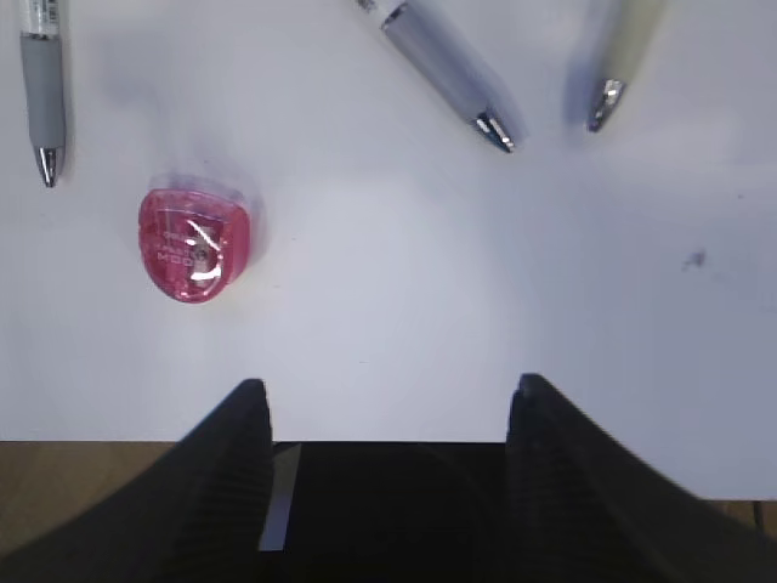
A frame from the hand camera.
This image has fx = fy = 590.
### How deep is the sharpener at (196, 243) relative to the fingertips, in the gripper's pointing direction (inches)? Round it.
4in

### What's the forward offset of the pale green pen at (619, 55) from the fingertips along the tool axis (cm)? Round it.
9cm

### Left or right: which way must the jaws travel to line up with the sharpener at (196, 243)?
left

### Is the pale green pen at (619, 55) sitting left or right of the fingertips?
right

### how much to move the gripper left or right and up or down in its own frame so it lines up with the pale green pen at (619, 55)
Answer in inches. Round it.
3in right / 2in up

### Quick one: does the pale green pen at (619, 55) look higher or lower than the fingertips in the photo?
higher

